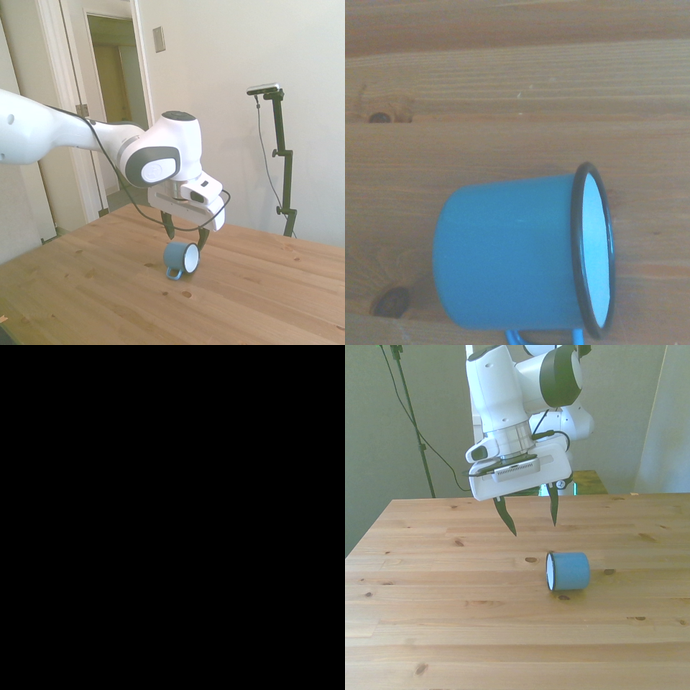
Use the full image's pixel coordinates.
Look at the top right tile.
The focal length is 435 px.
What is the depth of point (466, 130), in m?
0.315
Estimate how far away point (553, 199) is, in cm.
21.3
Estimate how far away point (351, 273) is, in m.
0.307
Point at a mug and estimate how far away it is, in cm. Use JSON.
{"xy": [514, 255], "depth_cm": 20.6}
